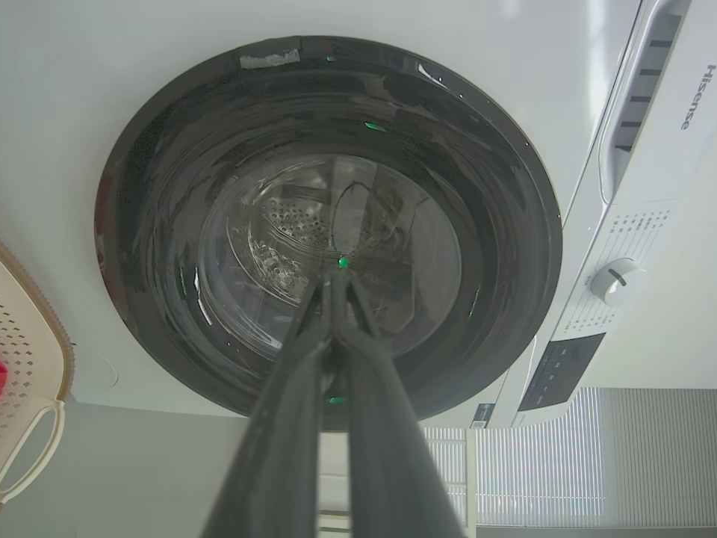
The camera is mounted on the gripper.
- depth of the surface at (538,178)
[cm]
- 33.2 cm.
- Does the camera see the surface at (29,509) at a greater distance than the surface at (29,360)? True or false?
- True.
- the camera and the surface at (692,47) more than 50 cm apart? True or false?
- False.
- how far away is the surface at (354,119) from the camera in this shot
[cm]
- Depth: 31.7 cm.
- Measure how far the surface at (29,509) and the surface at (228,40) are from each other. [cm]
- roughly 76.1 cm
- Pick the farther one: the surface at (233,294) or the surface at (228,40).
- The more distant is the surface at (233,294).
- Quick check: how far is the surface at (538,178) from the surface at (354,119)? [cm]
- Estimated: 17.4 cm.
